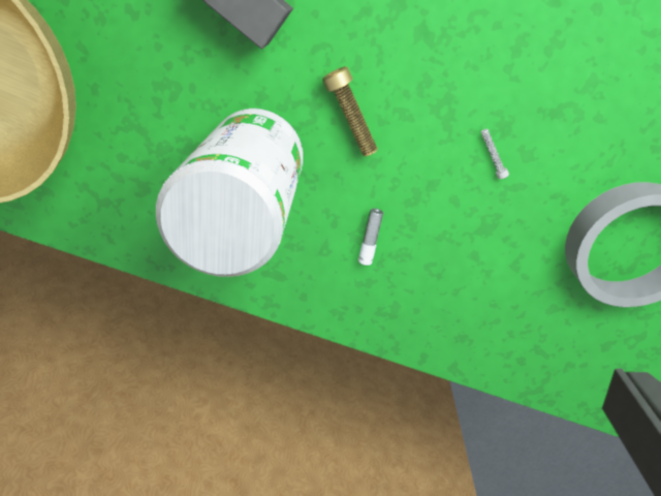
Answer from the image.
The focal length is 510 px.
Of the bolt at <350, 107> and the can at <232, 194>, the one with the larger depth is the bolt.
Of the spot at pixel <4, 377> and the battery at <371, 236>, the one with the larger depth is the spot at pixel <4, 377>.
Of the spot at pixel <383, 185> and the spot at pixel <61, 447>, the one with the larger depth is the spot at pixel <61, 447>.
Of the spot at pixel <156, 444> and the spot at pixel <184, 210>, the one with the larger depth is the spot at pixel <156, 444>.
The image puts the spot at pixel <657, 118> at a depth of 0.344 m.
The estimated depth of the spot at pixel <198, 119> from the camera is 0.359 m.
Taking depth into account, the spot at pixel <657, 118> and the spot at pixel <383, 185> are 0.189 m apart.
